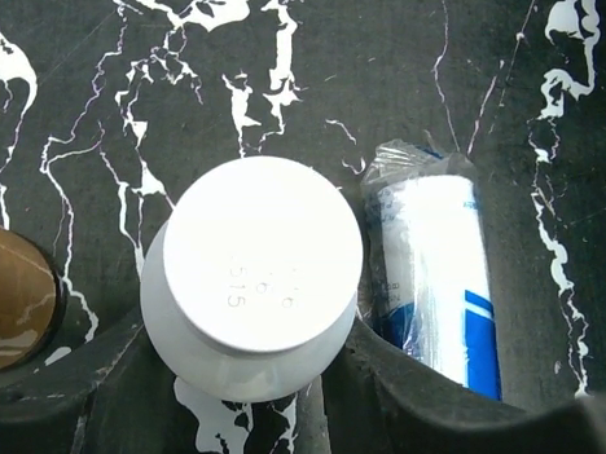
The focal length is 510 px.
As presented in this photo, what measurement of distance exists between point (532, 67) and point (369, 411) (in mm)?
171

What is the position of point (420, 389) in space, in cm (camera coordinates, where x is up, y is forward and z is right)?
(-2.7, 8.4, 1.9)

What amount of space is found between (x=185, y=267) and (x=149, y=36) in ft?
0.427

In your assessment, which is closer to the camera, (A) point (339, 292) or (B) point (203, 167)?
(A) point (339, 292)

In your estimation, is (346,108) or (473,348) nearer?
(473,348)

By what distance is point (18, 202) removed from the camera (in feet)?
0.527

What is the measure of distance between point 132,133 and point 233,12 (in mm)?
60

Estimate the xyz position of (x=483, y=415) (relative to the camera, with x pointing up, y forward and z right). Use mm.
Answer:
(-25, 69, 24)

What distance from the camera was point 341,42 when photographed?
0.639 ft

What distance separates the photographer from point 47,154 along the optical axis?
16.6 cm

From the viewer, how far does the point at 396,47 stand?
0.651ft

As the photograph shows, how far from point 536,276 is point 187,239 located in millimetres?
147

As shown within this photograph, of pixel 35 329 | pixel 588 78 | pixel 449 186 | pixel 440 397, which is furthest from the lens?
pixel 588 78

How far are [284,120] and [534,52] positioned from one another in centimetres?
10.4

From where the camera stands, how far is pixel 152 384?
0.359 ft

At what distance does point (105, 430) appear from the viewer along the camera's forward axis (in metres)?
0.076

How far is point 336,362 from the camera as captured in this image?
0.119 metres

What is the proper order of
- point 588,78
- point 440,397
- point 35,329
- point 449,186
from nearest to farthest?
point 440,397, point 35,329, point 449,186, point 588,78

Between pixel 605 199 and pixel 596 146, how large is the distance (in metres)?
0.021

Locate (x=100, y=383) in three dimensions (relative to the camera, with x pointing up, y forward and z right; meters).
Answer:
(-0.026, 0.081, -0.034)

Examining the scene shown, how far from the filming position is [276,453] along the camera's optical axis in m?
0.159

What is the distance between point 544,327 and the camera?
0.185 m

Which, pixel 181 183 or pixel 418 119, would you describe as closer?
pixel 181 183
